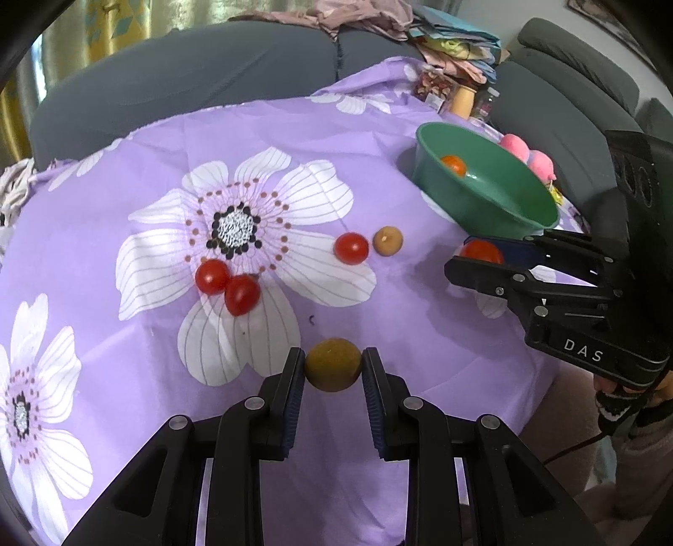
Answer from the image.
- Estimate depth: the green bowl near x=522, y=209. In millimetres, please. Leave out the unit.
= 290
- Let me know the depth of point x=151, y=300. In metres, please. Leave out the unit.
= 0.148
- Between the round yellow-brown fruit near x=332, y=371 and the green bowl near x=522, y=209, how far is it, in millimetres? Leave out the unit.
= 360
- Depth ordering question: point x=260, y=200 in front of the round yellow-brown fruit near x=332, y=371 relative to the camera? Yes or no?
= No.
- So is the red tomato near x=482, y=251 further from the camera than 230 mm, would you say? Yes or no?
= No.
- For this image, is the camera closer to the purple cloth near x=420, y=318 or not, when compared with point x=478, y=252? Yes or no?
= No.
